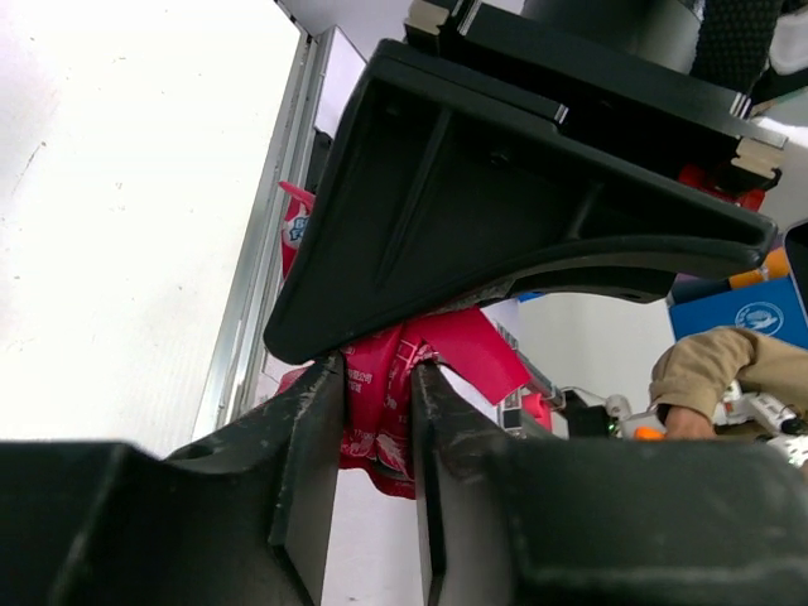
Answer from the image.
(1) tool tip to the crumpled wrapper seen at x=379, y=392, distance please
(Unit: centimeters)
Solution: 2.4
